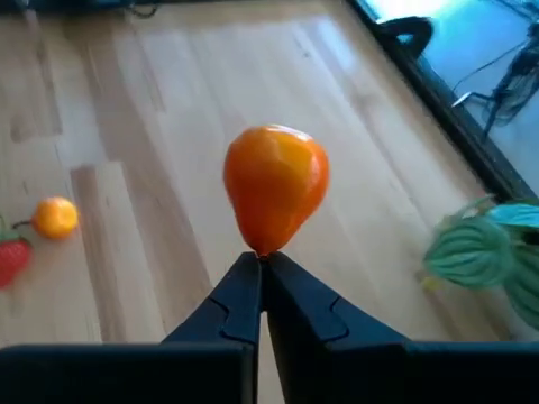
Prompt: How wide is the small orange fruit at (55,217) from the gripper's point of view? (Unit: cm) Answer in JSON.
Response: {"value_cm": 3.4}

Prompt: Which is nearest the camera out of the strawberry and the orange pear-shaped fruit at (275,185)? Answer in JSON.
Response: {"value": "orange pear-shaped fruit"}

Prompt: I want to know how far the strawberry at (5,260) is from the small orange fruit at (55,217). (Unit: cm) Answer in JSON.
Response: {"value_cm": 4.4}

